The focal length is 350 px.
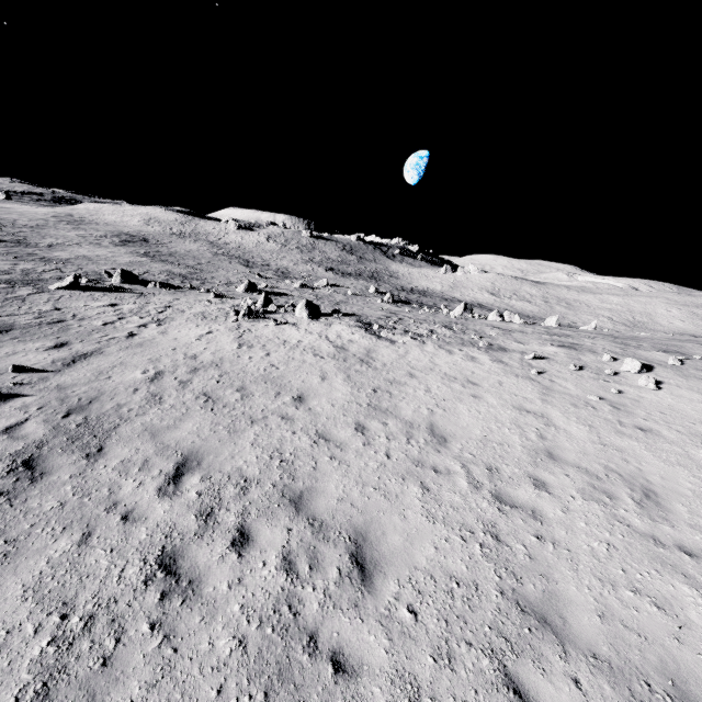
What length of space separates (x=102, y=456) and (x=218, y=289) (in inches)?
1181

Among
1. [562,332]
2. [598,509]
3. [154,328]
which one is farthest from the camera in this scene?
[562,332]

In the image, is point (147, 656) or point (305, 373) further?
point (305, 373)

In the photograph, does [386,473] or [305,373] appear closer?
[386,473]

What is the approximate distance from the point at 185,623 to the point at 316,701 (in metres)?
1.83

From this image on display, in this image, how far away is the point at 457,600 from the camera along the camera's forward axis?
4871mm

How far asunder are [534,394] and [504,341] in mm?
6746

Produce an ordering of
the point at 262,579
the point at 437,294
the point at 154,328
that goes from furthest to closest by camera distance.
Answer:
the point at 437,294 → the point at 154,328 → the point at 262,579

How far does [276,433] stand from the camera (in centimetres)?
858

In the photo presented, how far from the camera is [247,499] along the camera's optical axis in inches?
253

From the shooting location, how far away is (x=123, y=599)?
15.0ft

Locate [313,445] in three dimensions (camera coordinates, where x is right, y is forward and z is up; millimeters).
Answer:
(-883, 8188, -2213)

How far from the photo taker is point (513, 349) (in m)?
16.0

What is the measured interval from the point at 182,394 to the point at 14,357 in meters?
6.86

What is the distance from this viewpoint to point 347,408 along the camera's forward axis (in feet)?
32.9

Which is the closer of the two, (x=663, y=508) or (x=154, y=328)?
(x=663, y=508)

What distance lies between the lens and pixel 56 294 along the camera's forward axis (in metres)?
23.2

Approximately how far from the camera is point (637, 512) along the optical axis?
6.51 metres

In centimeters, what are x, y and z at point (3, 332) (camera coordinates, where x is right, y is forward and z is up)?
(-1437, 1453, 75)

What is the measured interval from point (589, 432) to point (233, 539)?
8777 mm

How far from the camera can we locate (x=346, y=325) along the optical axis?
2045 centimetres

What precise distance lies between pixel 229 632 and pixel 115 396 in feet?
25.6

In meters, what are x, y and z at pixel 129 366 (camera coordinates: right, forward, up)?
(-7.55, 11.98, -0.54)
